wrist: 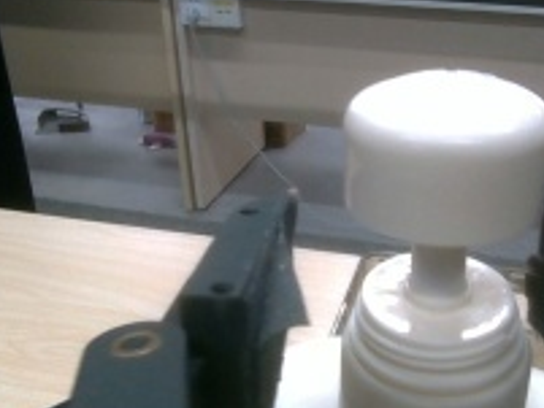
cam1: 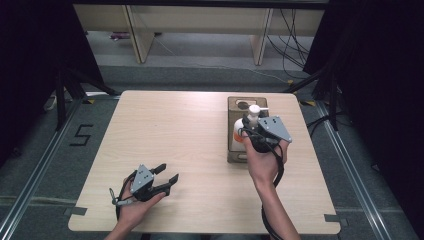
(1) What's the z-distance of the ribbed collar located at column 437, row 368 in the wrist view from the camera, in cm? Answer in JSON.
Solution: {"estimate_cm": 8.9}
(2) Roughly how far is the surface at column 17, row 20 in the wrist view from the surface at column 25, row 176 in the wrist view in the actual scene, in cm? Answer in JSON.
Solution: {"estimate_cm": 65.1}
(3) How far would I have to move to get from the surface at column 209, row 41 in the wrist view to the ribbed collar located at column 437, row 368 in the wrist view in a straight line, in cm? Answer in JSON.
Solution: {"estimate_cm": 167.0}
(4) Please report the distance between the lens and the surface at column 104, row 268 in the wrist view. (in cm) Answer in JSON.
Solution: {"estimate_cm": 52.2}
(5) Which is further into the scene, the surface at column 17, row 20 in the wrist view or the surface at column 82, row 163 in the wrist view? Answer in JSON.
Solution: {"estimate": "surface at column 82, row 163 in the wrist view"}
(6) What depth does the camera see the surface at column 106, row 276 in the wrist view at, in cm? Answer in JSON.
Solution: {"estimate_cm": 51.1}
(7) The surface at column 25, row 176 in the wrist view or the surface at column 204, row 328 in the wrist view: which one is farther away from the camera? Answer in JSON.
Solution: {"estimate": "surface at column 25, row 176 in the wrist view"}
